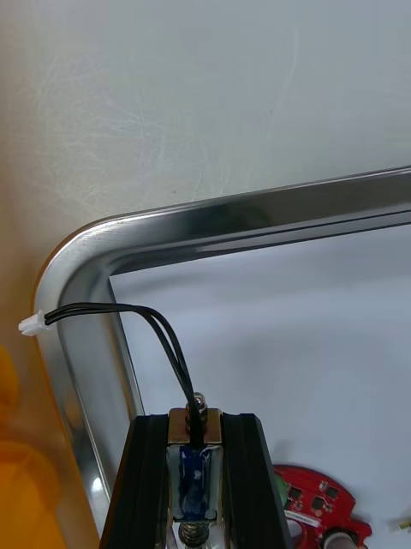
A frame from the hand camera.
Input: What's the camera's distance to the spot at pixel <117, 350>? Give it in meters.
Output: Approx. 0.148 m.
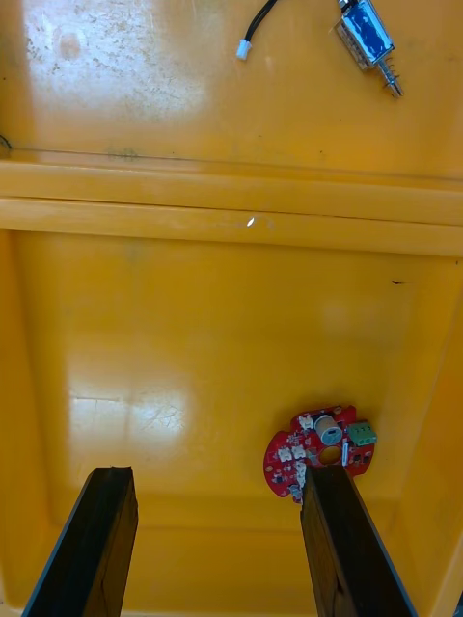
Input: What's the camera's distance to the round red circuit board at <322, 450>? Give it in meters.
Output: Approx. 0.285 m.
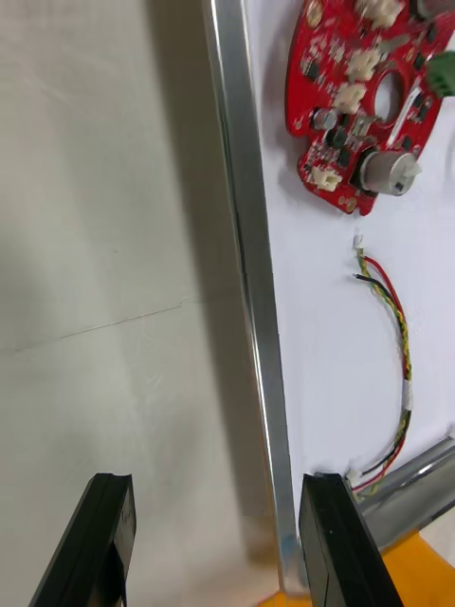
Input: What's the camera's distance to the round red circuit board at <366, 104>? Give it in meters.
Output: Approx. 0.136 m.
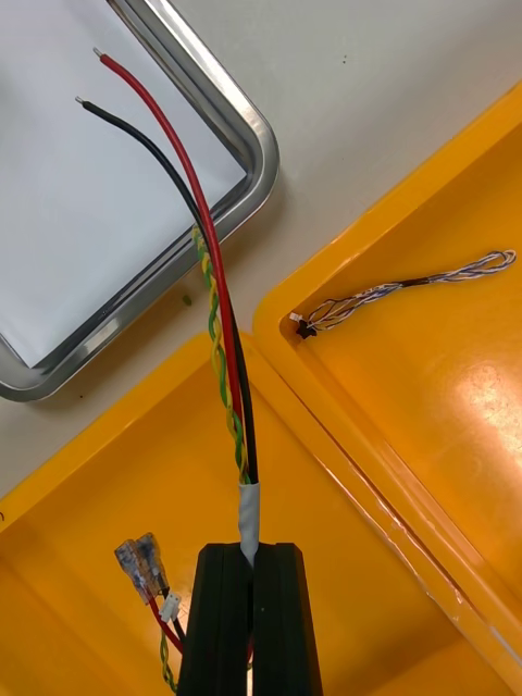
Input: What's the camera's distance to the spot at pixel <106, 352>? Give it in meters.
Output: Approx. 0.320 m.
